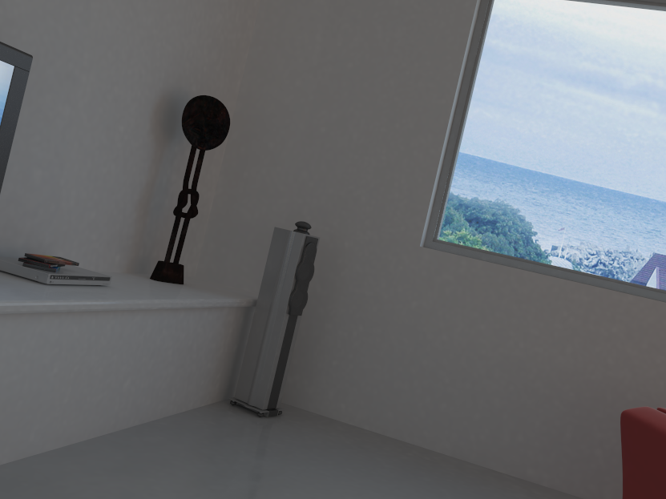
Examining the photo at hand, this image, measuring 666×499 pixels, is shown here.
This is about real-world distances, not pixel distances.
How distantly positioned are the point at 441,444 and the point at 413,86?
2.25 m

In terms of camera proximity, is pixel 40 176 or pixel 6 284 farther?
pixel 40 176

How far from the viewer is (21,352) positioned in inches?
107

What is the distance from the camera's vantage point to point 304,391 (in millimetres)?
4644

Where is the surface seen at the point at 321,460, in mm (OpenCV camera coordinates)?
(-56, 1083, 3681)

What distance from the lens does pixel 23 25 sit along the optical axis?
314 cm

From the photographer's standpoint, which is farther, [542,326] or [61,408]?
[542,326]

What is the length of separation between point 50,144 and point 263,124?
1.70 m

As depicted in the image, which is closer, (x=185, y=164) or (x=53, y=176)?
(x=53, y=176)

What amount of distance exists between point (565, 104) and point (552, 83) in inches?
6.2

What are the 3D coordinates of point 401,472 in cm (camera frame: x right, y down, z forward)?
(36, 118, 378)

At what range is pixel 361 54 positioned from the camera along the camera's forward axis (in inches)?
183

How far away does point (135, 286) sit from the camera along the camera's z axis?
12.2 ft

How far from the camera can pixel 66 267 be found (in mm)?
3449

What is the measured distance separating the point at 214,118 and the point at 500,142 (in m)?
1.78

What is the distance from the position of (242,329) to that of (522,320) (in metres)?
1.71

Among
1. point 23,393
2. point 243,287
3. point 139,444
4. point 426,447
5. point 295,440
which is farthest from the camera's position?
point 243,287

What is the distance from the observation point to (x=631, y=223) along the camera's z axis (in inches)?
164

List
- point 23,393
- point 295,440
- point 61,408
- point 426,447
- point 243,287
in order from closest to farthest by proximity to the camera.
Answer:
point 23,393, point 61,408, point 295,440, point 426,447, point 243,287

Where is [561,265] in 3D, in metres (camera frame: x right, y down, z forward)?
(1.39, 0.10, 4.28)

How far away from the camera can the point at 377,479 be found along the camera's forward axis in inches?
141

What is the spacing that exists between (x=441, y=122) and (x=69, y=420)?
273 centimetres

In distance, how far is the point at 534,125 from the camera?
4386 millimetres
